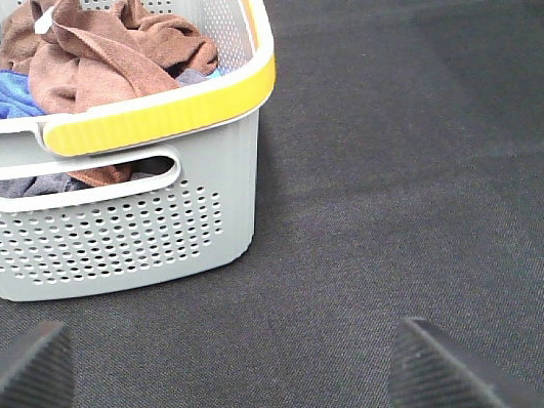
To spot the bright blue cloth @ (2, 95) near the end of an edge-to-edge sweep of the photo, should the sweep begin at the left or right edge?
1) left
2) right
2
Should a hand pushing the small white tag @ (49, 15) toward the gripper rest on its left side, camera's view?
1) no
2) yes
2
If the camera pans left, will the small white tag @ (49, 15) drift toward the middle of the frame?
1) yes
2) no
1
